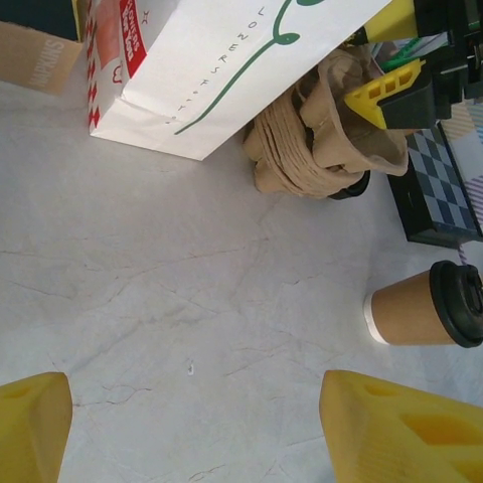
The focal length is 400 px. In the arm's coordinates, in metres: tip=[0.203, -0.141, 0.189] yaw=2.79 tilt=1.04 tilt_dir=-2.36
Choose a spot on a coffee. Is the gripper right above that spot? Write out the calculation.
Coffee: pixel (437, 307)
Where the gripper would land: (10, 414)
Gap right in the image ~ 0.348 m
Gap up in the image ~ 0.096 m
Image right, in the arm's axes = (cos(yaw), sin(yaw)) = (cos(2.79), sin(2.79)) = (-0.939, 0.344)
Image up, in the arm's axes = (-sin(yaw), cos(yaw)) = (-0.344, -0.939)
Move = gap right * image right + gap up * image up = 0.348 * (-0.939, 0.344) + 0.096 * (-0.344, -0.939) = (-0.360, 0.030) m
Target = tip + move = (0.203, -0.141) + (-0.360, 0.030) = (-0.157, -0.111) m
Length of the move = sqrt((-0.360)**2 + 0.030**2) = 0.361 m
Lined up (within 0.02 m)? 0.361 >= 0.02, so no
